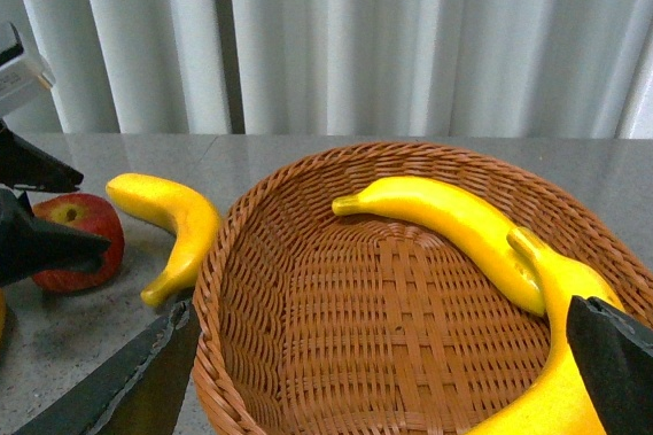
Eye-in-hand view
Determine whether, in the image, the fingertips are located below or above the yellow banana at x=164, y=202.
below
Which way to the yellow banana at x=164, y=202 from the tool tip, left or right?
left
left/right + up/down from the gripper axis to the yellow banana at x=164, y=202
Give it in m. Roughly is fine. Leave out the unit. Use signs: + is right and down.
[-0.15, 0.12]
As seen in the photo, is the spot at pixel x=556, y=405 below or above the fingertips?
below
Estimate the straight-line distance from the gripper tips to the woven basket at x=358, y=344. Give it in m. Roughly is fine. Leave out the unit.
0.19
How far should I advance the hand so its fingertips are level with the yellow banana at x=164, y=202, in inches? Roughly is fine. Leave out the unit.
10
